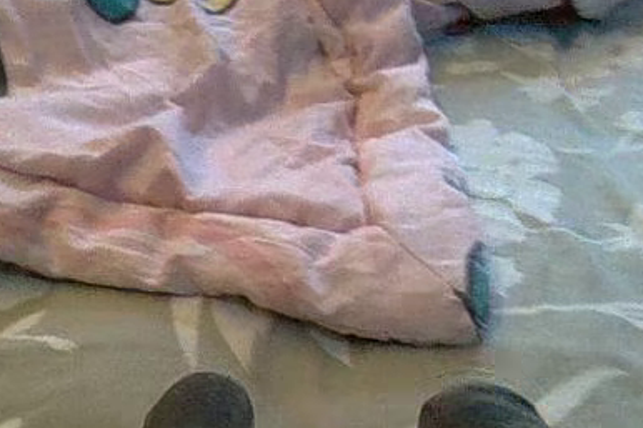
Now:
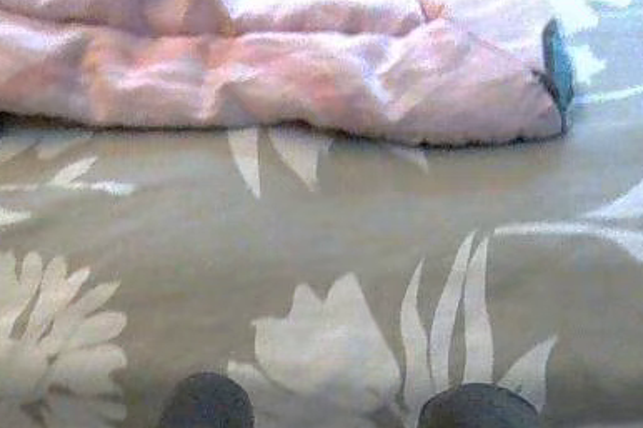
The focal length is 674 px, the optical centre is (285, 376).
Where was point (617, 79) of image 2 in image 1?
[529, 295]
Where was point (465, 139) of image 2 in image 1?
[389, 337]
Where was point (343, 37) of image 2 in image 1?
[290, 228]
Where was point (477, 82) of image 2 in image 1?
[404, 291]
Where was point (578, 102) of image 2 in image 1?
[494, 313]
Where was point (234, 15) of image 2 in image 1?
[191, 196]
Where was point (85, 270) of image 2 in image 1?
[17, 421]
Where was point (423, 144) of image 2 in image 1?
[351, 335]
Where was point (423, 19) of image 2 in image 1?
[365, 221]
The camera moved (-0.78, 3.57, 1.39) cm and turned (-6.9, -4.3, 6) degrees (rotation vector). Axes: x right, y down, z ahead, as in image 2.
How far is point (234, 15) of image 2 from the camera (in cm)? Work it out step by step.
Match in image 1: (191, 196)
Lens distortion: small
Without the rotation = (191, 196) rotated by (6.9, 4.3, -6) degrees = (216, 117)
Parallax in y = 117 - 15 = 102 px
Pixels from centre = 117 - 376 = -259 px
Depth = (focal length * move down - pixels from centre * move ahead) / parallax = (674 * 3.57 - (-259) * 1.39) / 102 = (2406.18 - (-360.01)) / 102 = 2766.19 / 102 = 27.1 cm
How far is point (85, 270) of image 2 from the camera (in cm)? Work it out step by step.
Match in image 1: (17, 421)
Lens distortion: small
Without the rotation = (17, 421) rotated by (6.9, 4.3, -6) degrees = (76, 364)
Parallax in y = 364 - 270 = 94 px
Pixels from centre = 364 - 376 = -12 px
Depth = (focal length * move down - pixels from centre * move ahead) / parallax = (674 * 3.57 - (-12) * 1.39) / 94 = (2406.18 - (-16.68)) / 94 = 2422.86 / 94 = 25.8 cm
